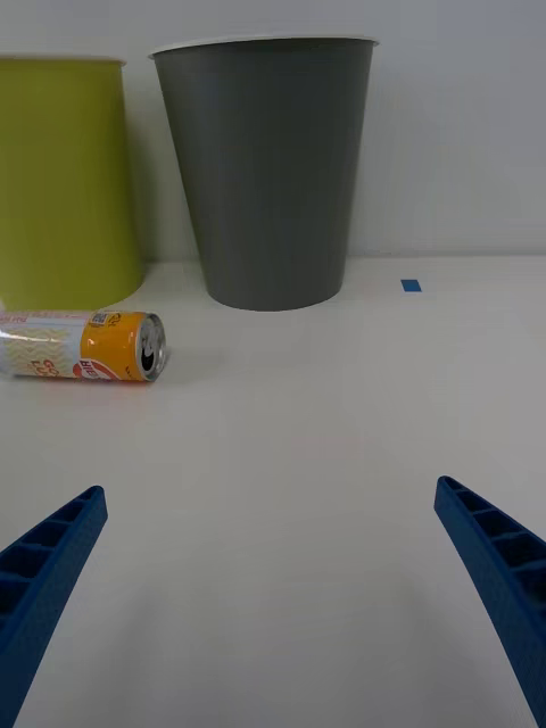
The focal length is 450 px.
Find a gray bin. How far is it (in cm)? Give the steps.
Location: (267, 171)
Edges: (263, 38), (263, 311)
Apparent size = 311 - 38 = 273 px
Physical size ≈ 22.8 cm
Depth = focal length * physical size / apparent size = 450 * 22.8 / 273 = 37.6 cm
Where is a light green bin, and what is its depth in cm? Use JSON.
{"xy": [57, 182], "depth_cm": 40.4}
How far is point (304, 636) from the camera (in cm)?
18.2
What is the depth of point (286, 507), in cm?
24.0
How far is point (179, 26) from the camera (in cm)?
46.9
